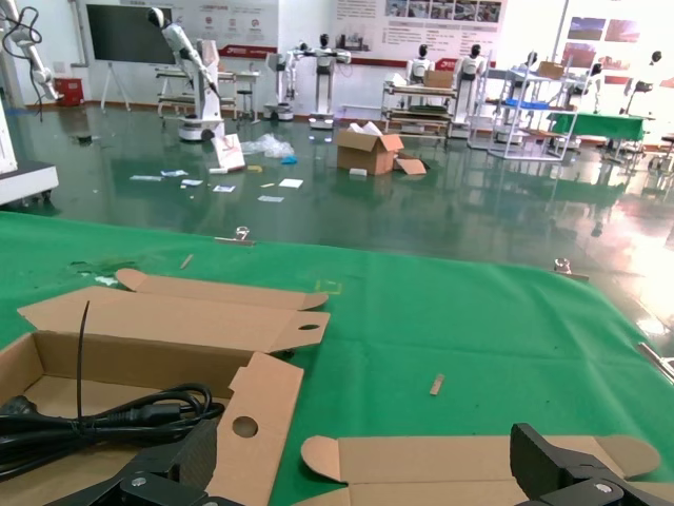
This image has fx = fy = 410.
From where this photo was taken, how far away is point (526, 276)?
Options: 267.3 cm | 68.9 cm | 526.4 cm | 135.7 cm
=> 68.9 cm
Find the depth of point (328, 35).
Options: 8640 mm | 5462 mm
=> 5462 mm
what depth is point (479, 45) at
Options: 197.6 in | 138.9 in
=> 197.6 in
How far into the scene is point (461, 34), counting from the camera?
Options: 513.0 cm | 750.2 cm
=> 513.0 cm
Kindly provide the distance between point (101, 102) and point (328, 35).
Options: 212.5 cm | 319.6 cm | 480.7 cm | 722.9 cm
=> 319.6 cm
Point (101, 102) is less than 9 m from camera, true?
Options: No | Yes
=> Yes
